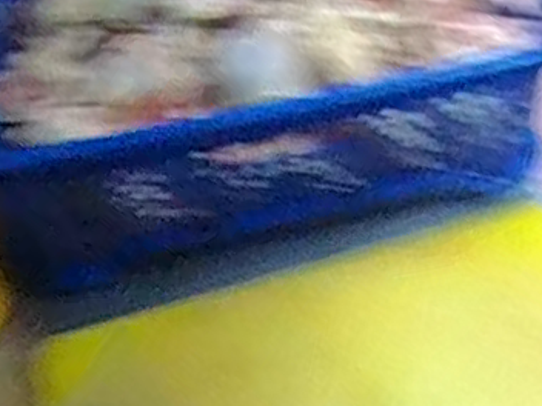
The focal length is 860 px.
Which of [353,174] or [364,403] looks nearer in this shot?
[364,403]

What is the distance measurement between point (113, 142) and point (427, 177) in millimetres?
281

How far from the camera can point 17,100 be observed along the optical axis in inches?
28.95

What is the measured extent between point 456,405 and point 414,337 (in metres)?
0.066

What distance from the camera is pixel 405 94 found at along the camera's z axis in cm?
69.5

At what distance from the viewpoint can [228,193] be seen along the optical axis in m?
0.716

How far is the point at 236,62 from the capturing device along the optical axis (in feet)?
2.389

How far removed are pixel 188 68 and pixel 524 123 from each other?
29.6 cm

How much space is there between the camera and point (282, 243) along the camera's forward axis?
76.6 cm

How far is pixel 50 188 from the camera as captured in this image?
25.44 inches

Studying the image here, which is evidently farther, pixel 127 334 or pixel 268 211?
pixel 268 211

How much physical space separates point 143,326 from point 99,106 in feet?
0.629

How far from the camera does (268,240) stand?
762mm

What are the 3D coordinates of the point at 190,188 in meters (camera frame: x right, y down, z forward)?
(-0.066, -0.012, 0.699)

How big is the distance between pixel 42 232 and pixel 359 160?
0.266m

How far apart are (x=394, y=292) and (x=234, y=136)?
0.192m

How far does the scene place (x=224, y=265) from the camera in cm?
76.3

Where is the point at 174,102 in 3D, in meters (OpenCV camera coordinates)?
(-0.082, -0.085, 0.731)

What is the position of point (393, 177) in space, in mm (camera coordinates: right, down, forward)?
(106, -22, 746)

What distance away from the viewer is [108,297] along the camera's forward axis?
745 mm

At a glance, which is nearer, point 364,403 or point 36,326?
point 364,403
